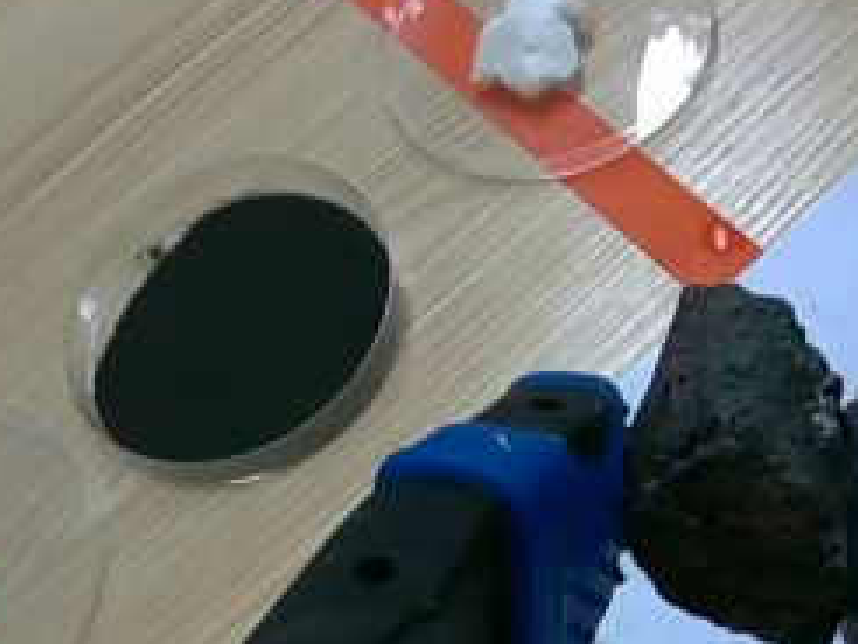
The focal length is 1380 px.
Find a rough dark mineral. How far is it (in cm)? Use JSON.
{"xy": [733, 435], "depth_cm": 13.1}
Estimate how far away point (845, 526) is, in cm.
13.2
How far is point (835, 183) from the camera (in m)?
0.337
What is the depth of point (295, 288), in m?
0.352
